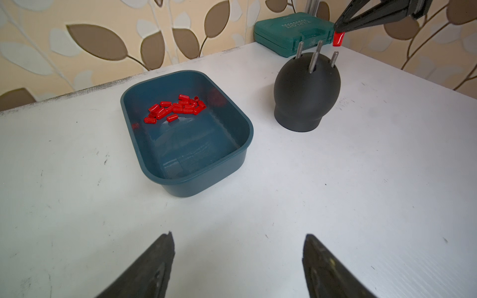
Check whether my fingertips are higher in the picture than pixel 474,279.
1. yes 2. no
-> 1
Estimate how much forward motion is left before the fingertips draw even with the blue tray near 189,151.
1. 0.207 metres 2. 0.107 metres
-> 1
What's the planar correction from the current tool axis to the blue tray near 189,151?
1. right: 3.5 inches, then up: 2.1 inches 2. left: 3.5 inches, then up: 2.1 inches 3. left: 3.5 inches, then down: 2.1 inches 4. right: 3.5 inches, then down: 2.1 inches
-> 3
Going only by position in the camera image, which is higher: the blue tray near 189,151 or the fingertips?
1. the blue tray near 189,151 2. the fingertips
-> 1
